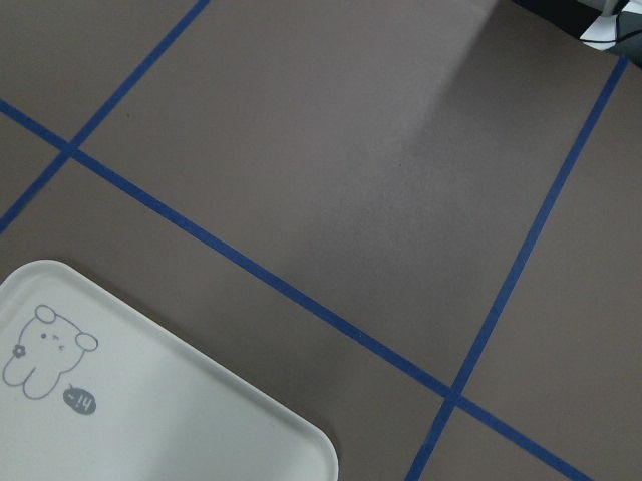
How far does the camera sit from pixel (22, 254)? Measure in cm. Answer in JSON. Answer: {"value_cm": 38.7}
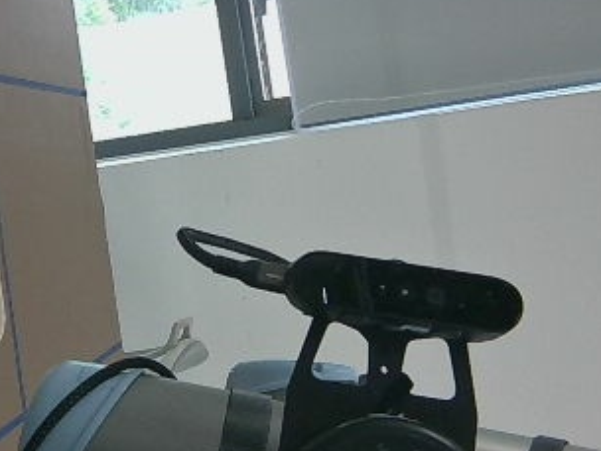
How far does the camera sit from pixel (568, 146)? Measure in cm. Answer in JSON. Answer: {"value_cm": 251.0}
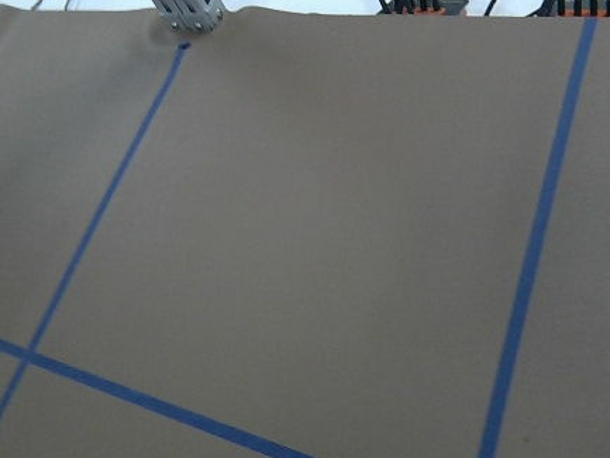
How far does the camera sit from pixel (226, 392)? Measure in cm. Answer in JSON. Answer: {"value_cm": 49.7}
